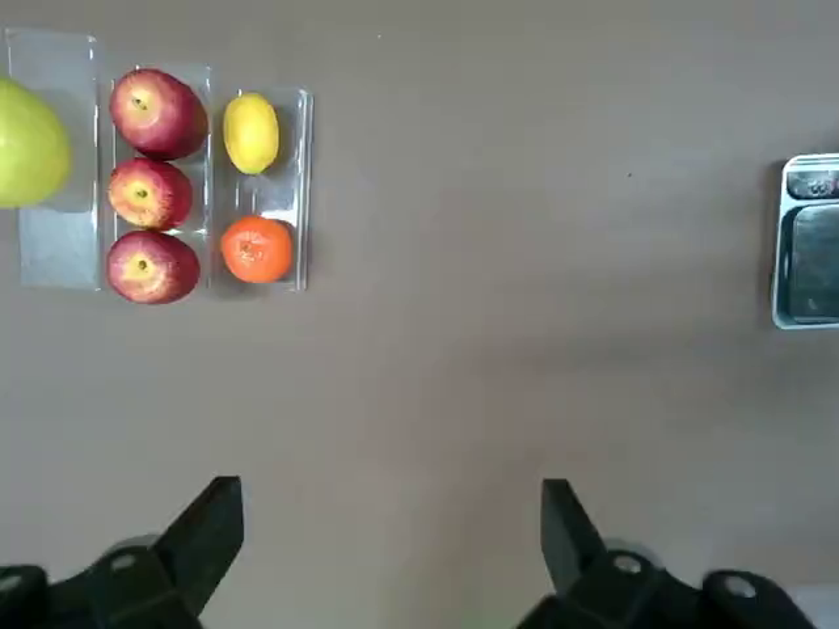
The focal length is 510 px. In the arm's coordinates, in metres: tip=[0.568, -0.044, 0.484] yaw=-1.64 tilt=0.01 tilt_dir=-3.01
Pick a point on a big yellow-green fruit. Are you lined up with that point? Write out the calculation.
Big yellow-green fruit: pixel (33, 146)
Where the gripper would land: (421, 310)
Offset right in the image: about -0.309 m
Offset up in the image: about 0.159 m
Image right, in the arm's axes = (cos(yaw), sin(yaw)) = (cos(-1.64), sin(-1.64)) = (-0.069, -0.998)
Image up, in the arm's axes = (-sin(yaw), cos(yaw)) = (0.998, -0.069)
Move = offset right * image right + offset up * image up = -0.309 * (-0.069, -0.998) + 0.159 * (0.998, -0.069) = (0.180, 0.297) m
Goal = tip + move = (0.568, -0.044) + (0.180, 0.297) = (0.748, 0.253) m
Length of the move = sqrt(0.180^2 + 0.297^2) = 0.347 m
Lined up (within 0.02 m)? 0.347 >= 0.02, so no
